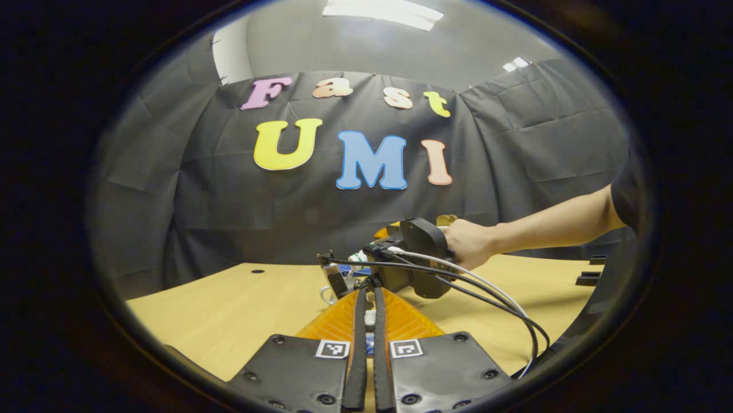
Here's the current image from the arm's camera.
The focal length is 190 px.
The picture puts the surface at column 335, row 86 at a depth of 90.8 centimeters.
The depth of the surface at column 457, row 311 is 30.4 centimeters.
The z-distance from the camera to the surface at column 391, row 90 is 96.3 centimeters.
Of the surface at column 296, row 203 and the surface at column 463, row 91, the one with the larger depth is the surface at column 463, row 91.
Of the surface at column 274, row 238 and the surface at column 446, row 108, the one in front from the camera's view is the surface at column 274, row 238.
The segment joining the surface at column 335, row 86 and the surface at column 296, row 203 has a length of 87.7 centimeters.
